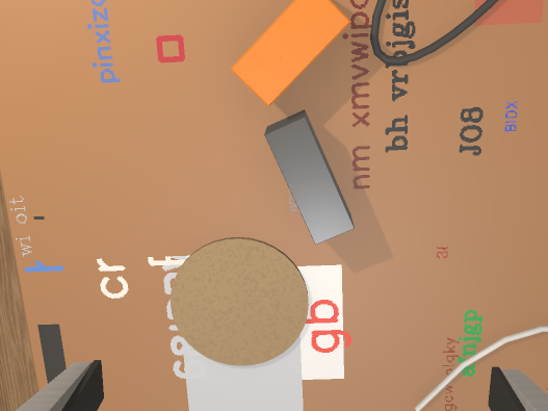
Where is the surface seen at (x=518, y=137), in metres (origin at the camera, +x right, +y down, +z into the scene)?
(0.169, -0.047, 0.430)

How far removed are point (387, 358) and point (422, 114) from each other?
0.188 m

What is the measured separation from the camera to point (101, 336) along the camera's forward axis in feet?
1.588

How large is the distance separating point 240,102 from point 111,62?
0.091 metres

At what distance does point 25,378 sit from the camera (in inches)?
58.20

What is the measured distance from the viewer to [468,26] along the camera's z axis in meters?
0.407

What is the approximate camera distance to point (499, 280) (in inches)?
18.08

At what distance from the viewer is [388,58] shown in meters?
0.414

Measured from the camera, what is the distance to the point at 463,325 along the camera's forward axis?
47.0 centimetres

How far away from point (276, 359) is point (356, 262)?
0.100m

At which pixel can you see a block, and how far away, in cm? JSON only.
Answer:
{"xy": [309, 177], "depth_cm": 40.7}

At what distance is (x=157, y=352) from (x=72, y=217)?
0.400ft

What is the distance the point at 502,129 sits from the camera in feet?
1.407

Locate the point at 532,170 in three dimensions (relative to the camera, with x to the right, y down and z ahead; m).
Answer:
(0.181, -0.025, 0.436)

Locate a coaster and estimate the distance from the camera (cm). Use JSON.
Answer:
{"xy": [239, 301], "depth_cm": 46.7}

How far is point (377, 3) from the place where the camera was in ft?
1.330
